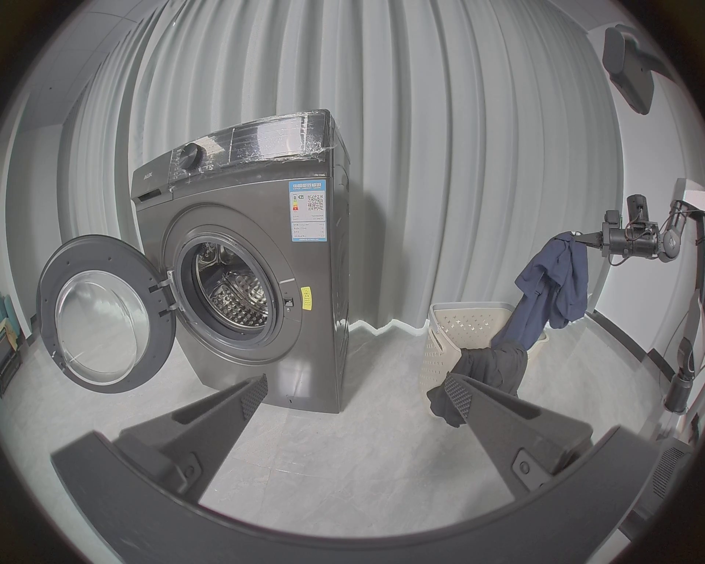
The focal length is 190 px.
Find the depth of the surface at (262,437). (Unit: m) 0.490 metres
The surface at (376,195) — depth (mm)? 804 millimetres
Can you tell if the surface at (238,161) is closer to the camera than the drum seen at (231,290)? yes
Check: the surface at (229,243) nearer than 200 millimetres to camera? no
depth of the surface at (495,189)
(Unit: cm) 74.0 centimetres
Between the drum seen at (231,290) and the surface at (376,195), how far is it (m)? 0.744 metres
